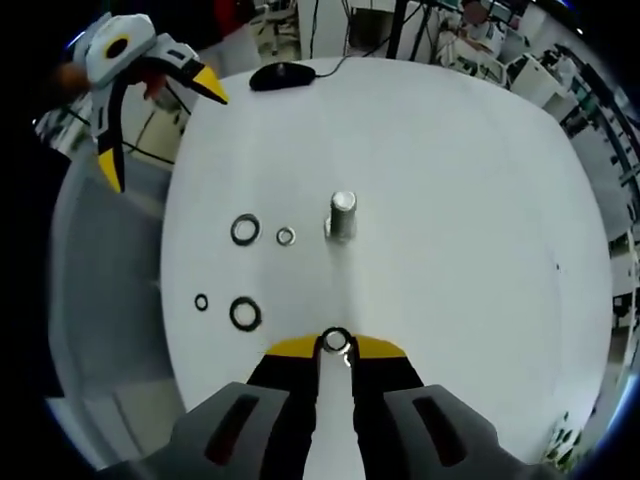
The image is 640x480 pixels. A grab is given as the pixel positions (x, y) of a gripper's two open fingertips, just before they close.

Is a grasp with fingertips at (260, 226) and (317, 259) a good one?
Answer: No

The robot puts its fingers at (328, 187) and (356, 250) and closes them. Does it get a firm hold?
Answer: Yes

